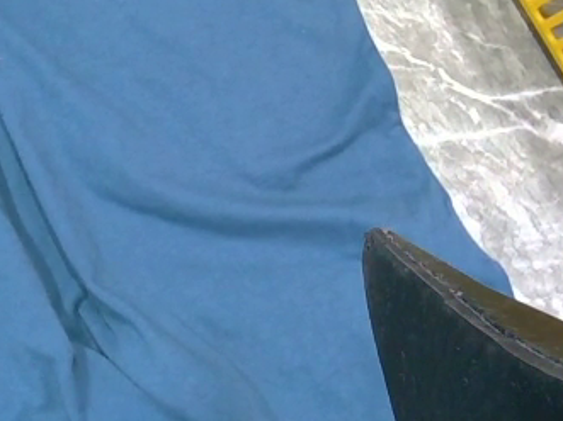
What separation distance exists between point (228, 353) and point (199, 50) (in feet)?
0.547

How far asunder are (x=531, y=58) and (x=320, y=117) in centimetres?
14.3

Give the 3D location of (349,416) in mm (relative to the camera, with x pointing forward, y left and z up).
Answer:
(359, -34, -106)

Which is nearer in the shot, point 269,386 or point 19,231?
point 19,231

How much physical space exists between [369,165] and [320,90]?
5.1 cm

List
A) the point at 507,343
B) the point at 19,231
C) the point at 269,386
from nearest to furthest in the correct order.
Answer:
the point at 507,343
the point at 19,231
the point at 269,386

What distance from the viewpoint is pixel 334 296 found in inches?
14.49

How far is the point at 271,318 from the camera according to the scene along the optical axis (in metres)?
0.359

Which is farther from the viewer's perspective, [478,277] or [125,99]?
[478,277]

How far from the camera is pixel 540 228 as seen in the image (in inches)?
16.07

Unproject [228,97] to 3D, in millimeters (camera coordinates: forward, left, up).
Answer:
(371, 30, 63)

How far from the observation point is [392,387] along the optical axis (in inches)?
5.32

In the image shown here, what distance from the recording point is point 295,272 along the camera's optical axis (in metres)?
0.365

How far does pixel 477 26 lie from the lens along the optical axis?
41.9cm

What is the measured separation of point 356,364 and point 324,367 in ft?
0.057

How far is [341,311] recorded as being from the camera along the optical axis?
368 millimetres

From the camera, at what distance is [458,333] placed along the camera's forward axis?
10.1cm

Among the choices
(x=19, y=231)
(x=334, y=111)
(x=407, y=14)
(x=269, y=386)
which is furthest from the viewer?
(x=407, y=14)

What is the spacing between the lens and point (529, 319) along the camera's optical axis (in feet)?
0.325

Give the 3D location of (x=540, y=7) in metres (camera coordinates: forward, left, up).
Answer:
(0.404, -0.150, 0.119)

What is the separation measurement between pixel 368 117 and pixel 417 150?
0.112 ft

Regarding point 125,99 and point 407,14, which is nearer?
point 125,99

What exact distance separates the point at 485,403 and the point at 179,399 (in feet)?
0.792
